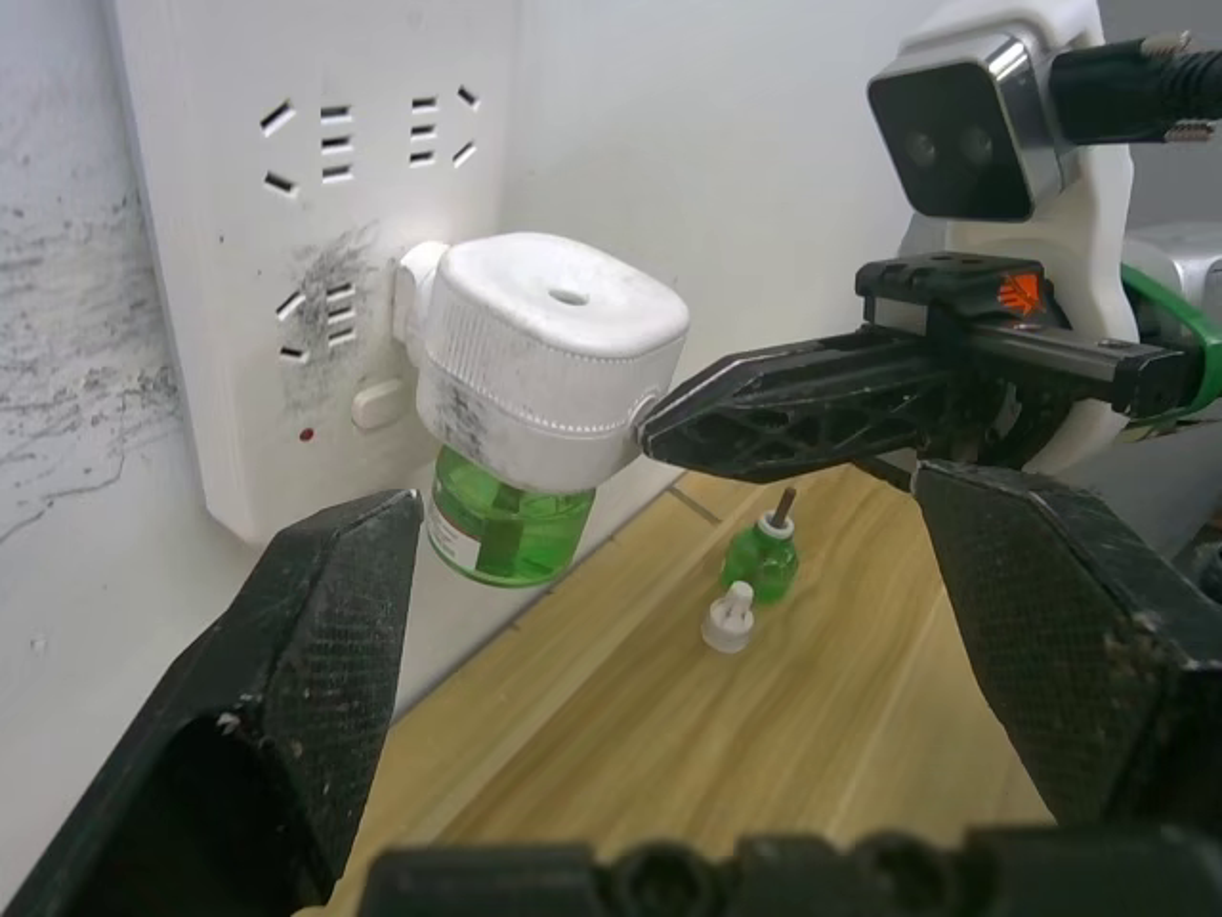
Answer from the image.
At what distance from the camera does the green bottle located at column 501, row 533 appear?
17.6 cm.
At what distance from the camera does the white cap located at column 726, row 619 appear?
44.2 cm.
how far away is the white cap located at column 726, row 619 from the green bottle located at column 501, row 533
29.2 cm.
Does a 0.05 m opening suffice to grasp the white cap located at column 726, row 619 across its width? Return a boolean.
True
